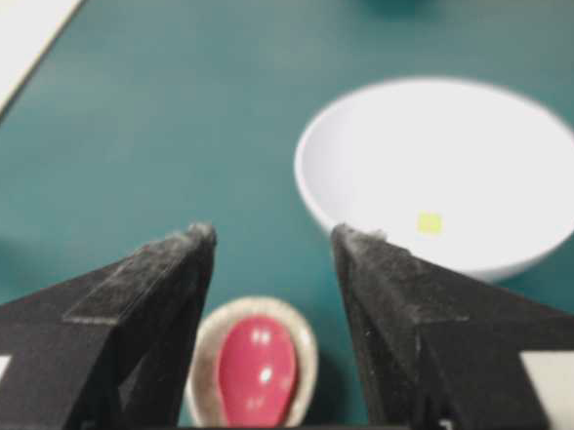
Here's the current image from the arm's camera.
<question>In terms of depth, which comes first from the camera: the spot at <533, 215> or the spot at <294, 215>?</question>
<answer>That would be the spot at <533, 215>.</answer>
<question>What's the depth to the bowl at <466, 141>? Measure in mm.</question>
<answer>Estimated at 409 millimeters.</answer>
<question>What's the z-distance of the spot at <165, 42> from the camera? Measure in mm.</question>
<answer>About 592 millimeters from the camera.</answer>
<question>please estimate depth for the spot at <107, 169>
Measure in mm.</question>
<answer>Approximately 460 millimeters.</answer>
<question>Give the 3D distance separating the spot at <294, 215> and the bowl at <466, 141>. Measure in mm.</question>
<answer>roughly 121 millimeters</answer>
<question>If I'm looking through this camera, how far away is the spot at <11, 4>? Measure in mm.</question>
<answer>It's about 648 millimeters away.</answer>
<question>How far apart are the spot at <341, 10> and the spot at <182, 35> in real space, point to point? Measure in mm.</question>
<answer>Straight line: 157 millimeters.</answer>
